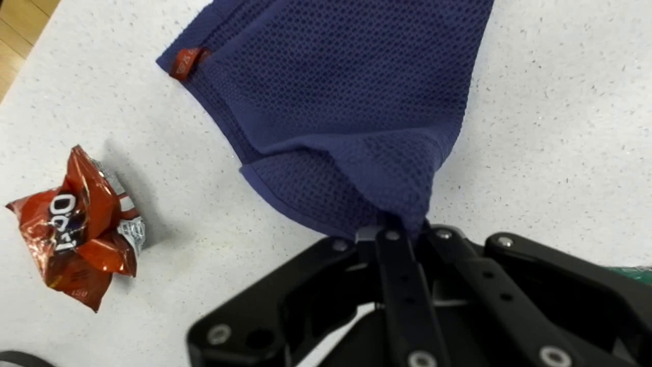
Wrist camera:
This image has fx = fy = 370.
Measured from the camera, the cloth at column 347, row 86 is 28cm away.
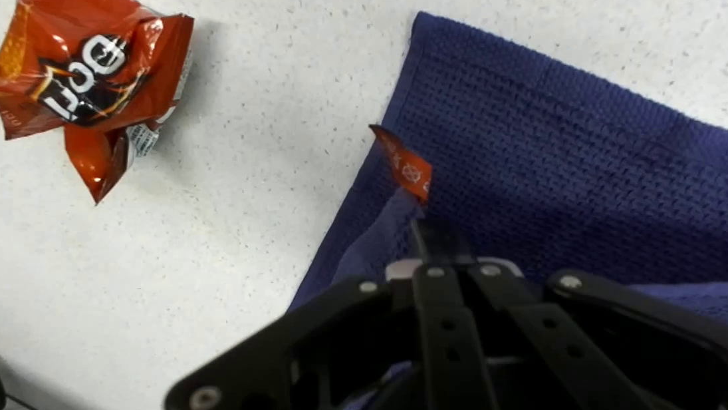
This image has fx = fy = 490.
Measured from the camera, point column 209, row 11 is 28cm away.
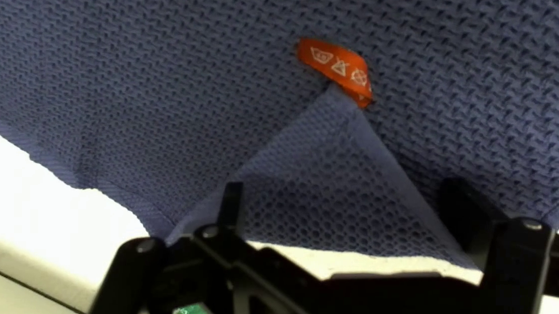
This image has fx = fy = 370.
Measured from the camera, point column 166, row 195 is 23cm away.
